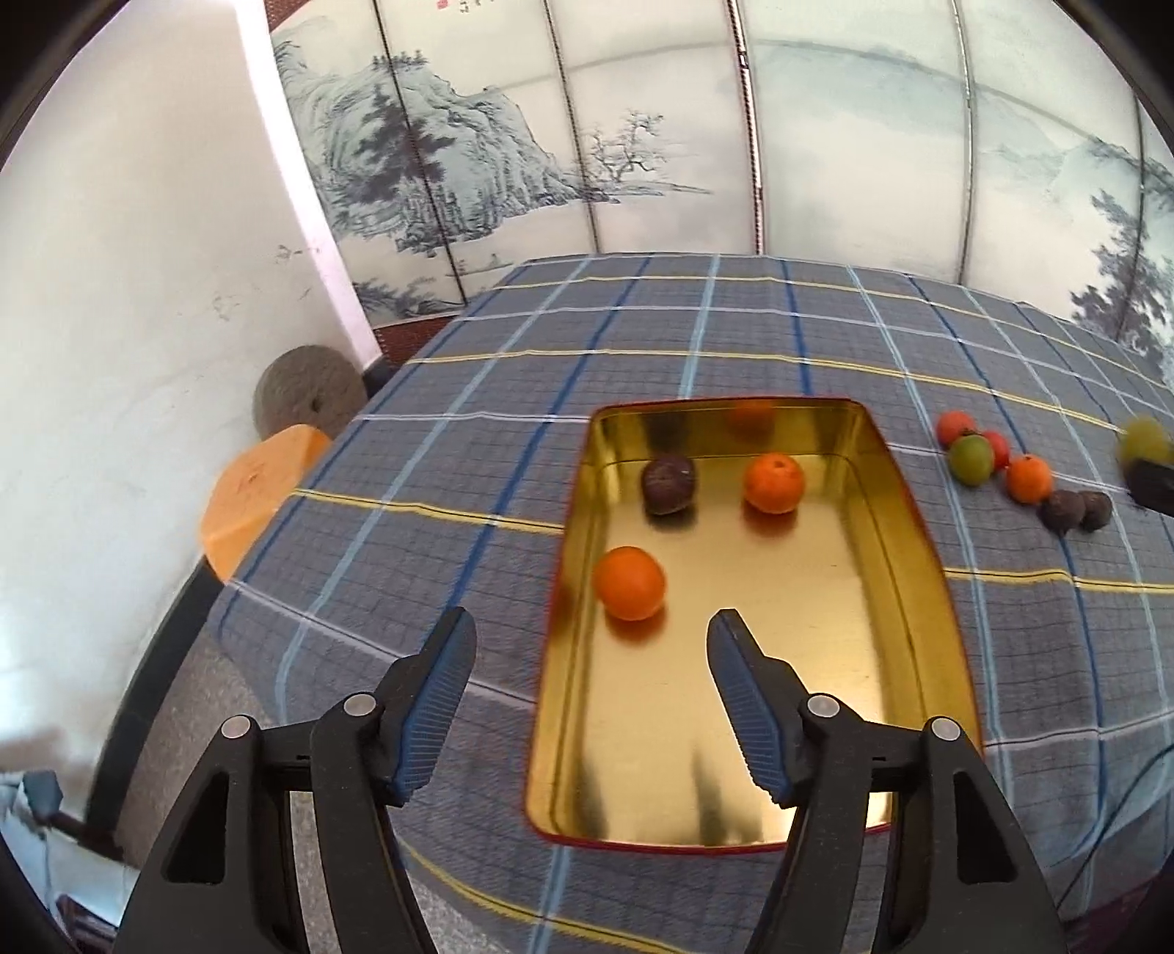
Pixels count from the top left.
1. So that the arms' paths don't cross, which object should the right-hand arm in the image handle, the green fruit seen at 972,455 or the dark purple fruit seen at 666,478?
The green fruit.
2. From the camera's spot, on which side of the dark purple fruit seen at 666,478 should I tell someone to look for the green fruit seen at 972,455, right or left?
Right.
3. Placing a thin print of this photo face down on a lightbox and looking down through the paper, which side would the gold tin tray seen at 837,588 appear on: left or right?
Left.
